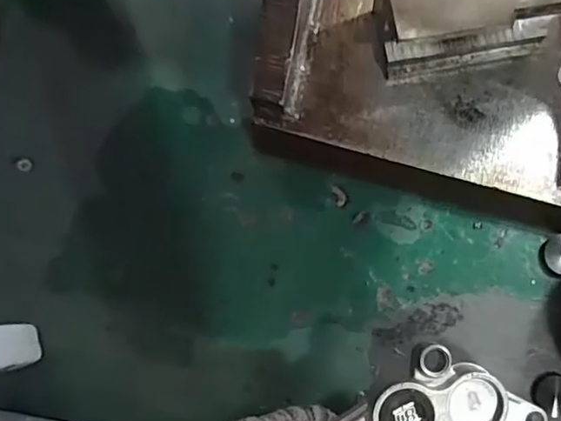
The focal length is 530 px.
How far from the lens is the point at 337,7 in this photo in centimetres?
30.7

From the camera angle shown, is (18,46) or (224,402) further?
(18,46)

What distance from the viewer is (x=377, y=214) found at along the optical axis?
30.8 cm

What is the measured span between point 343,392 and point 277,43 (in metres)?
0.18

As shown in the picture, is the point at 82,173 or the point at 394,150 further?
the point at 82,173

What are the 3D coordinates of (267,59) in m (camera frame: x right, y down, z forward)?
(-0.003, -0.072, 0.282)

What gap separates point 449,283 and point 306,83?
13.6 cm

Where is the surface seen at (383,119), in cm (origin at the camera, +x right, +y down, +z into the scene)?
(5.8, -4.9, 29.4)

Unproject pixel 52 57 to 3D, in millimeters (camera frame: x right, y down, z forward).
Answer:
(-116, -78, 336)

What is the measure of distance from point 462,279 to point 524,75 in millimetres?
121

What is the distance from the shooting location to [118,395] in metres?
0.29

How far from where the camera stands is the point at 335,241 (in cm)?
30.8

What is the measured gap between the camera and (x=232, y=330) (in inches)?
11.72

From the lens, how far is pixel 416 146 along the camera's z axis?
11.41 inches

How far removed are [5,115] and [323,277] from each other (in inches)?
7.41

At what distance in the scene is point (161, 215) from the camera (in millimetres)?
316

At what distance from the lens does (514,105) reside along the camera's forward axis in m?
0.29

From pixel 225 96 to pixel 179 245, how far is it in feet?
0.30

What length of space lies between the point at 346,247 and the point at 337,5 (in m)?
0.13

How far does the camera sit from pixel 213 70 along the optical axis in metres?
0.33

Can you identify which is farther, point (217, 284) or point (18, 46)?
point (18, 46)
